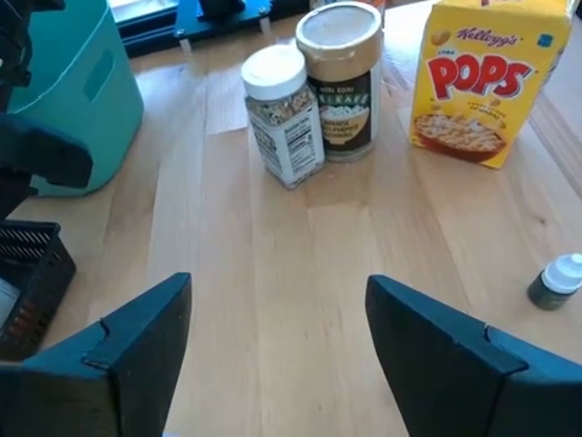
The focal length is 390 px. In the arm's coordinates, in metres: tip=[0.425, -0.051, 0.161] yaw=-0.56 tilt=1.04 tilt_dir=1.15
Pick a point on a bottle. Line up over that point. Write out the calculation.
Bottle: at (559, 281)
Where the gripper would land: (323, 421)
Error right in the image ≈ 0.141 m
Error up in the image ≈ 0.056 m
Image right, in the arm's axes = (cos(yaw), sin(yaw)) = (cos(-0.56), sin(-0.56)) = (0.847, -0.531)
Image up, in the arm's axes = (-sin(yaw), cos(yaw)) = (0.531, 0.847)
Move = error right · image right + error up · image up = 0.141 · (0.847, -0.531) + 0.056 · (0.531, 0.847) = (0.149, -0.027) m
New position = tip + move = (0.425, -0.051) + (0.149, -0.027) = (0.574, -0.078) m
Length of the move = √(0.149² + (-0.027)²) = 0.151 m
Lined up to begin with (within 0.02 m)? 0.151 ≥ 0.02, so no
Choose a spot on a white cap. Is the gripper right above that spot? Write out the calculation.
White cap: at (274, 73)
Where the gripper would land: (323, 421)
Error right in the image ≈ 0.001 m
Error up in the image ≈ 0.191 m
Image right, in the arm's axes = (cos(yaw), sin(yaw)) = (cos(-0.56), sin(-0.56)) = (0.847, -0.531)
Image up, in the arm's axes = (-sin(yaw), cos(yaw)) = (0.531, 0.847)
Move = error right · image right + error up · image up = 0.001 · (0.847, -0.531) + 0.191 · (0.531, 0.847) = (0.102, 0.161) m
New position = tip + move = (0.425, -0.051) + (0.102, 0.161) = (0.527, 0.110) m
Length of the move = √(0.102² + 0.161²) = 0.191 m
Lined up (within 0.02 m)? 0.191 ≥ 0.02, so no
